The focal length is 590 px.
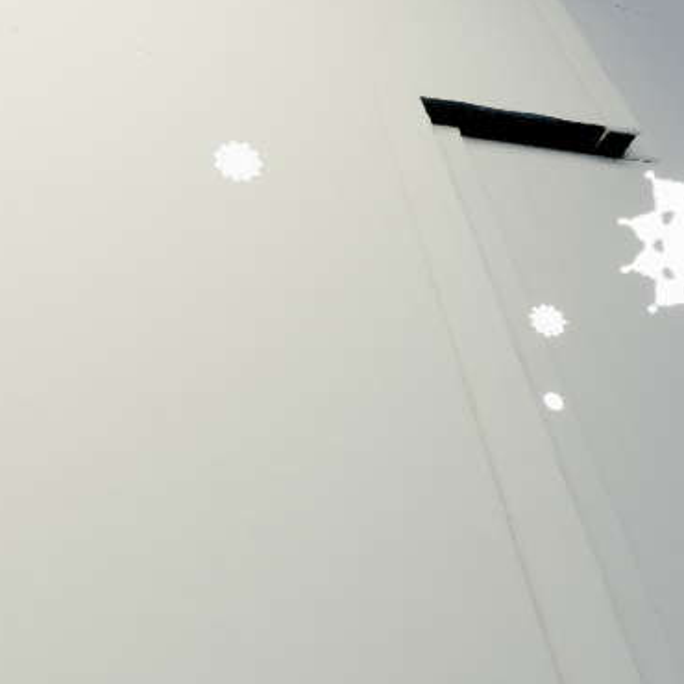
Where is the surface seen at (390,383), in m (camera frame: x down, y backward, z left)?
(0.21, -2.78, -0.24)

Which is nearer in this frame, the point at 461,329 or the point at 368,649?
the point at 368,649

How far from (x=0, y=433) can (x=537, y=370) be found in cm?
260

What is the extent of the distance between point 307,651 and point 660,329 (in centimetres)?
319

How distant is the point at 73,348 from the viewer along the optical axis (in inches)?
98.3

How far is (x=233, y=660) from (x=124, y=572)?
0.48 meters

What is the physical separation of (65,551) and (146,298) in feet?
3.79

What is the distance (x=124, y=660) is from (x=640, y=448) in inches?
111

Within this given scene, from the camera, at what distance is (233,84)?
12.7ft

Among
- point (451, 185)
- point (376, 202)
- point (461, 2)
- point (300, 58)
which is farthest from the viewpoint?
point (461, 2)

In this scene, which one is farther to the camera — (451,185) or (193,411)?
(451,185)

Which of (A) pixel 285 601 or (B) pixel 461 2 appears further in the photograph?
(B) pixel 461 2

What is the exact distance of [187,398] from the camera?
2486 mm

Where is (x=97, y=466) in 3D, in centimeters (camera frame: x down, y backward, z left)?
(48, -222, 91)

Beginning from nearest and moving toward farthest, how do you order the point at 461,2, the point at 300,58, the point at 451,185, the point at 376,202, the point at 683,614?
1. the point at 683,614
2. the point at 376,202
3. the point at 451,185
4. the point at 300,58
5. the point at 461,2

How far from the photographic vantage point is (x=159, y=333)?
8.65 feet

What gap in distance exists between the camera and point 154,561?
205 cm

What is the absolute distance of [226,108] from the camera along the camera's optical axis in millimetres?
3716

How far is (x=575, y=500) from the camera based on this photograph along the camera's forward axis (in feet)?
9.30

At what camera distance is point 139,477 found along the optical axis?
224cm

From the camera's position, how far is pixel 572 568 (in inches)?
93.6

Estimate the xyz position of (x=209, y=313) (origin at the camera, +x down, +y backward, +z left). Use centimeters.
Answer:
(-12, -277, 60)

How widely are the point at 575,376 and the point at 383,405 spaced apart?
1438 millimetres
